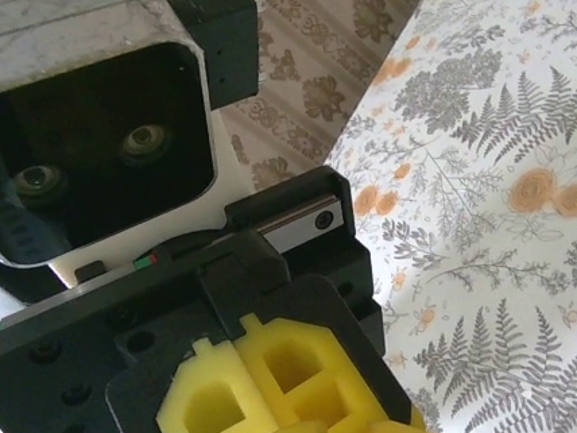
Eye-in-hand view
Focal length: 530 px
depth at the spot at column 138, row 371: 10.8 cm
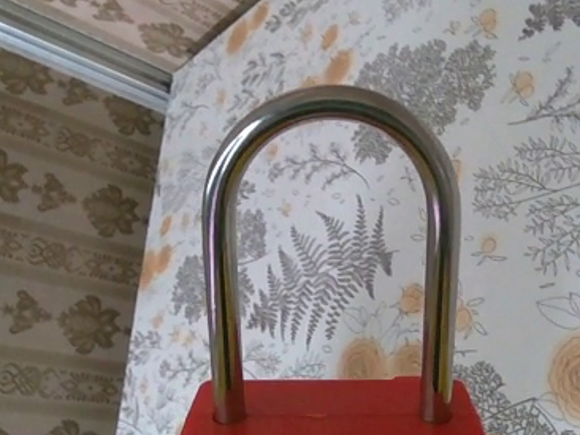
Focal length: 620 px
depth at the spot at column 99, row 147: 78.3 cm
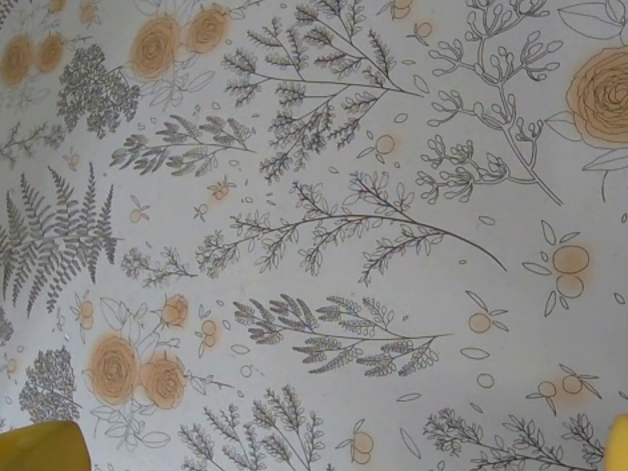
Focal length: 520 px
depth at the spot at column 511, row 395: 19.6 cm
